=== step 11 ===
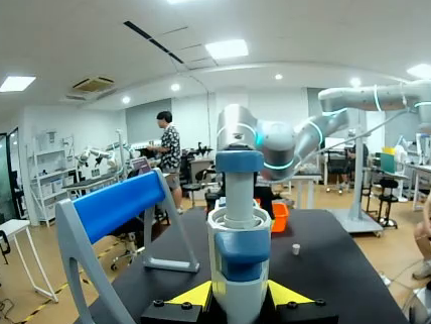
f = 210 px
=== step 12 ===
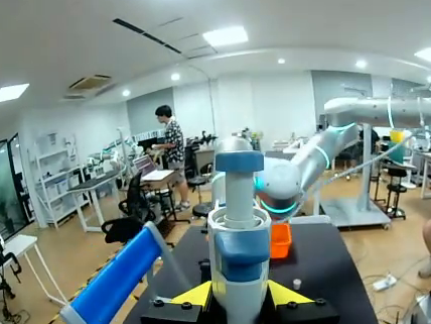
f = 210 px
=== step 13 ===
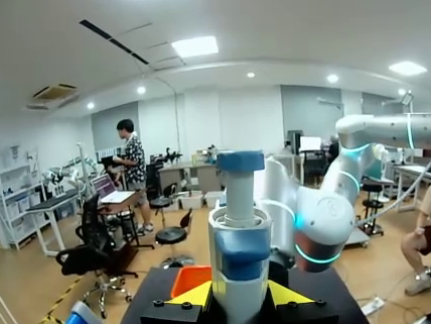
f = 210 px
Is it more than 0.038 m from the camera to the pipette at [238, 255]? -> yes
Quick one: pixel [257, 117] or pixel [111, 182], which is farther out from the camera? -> pixel [257, 117]
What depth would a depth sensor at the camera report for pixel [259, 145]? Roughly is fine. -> 5.2 m
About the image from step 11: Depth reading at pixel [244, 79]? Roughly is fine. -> 4.6 m
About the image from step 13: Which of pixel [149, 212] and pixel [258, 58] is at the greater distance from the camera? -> pixel [258, 58]
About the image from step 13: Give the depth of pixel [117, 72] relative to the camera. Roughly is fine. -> 3.2 m
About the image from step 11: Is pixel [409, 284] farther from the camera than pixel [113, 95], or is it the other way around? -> pixel [113, 95]
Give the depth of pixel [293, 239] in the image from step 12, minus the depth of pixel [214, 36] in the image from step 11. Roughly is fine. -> -2.0 m
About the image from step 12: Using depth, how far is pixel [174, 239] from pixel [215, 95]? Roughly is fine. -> 4.3 m
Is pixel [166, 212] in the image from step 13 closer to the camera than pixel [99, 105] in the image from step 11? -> yes
